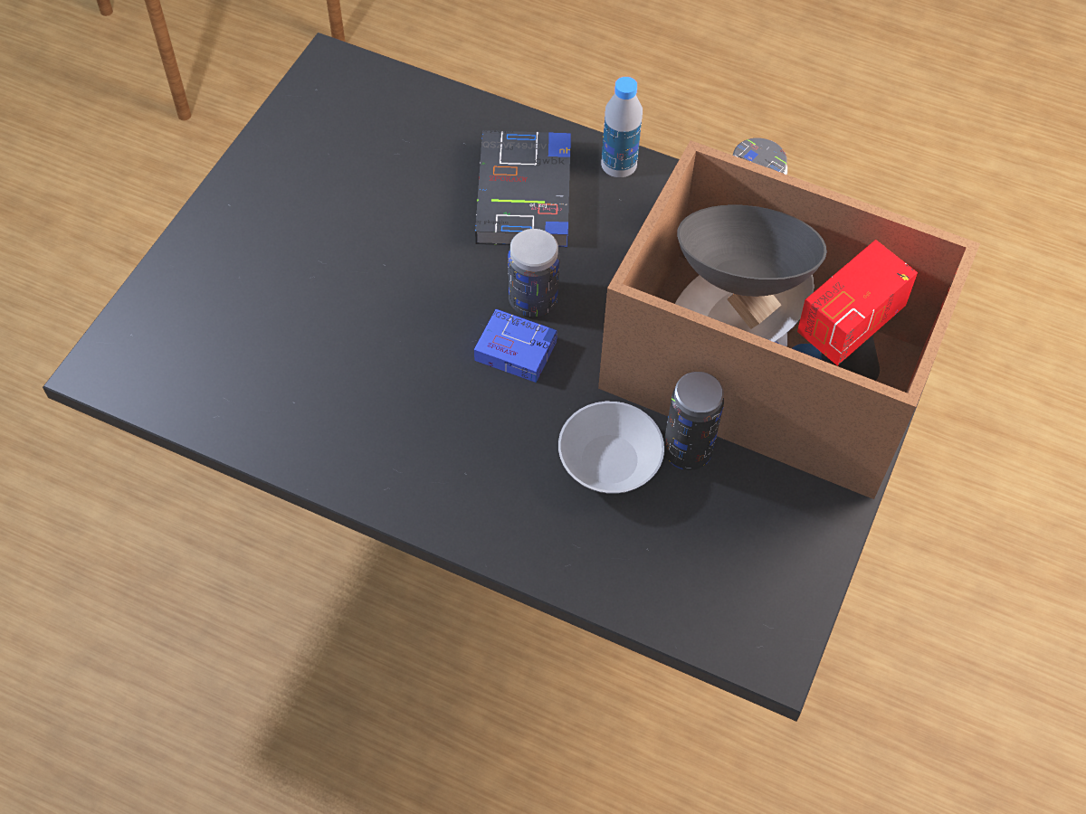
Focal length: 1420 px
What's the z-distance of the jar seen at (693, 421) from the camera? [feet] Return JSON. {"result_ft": 5.6}
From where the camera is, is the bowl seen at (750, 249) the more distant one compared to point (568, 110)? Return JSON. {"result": false}
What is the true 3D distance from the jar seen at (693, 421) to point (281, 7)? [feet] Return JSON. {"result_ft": 6.3}
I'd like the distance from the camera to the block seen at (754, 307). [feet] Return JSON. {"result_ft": 5.7}
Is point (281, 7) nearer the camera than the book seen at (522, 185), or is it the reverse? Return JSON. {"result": "book seen at (522, 185)"}
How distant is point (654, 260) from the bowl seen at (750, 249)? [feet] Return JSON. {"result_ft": 0.4}
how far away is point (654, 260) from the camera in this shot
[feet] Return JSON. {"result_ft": 6.0}
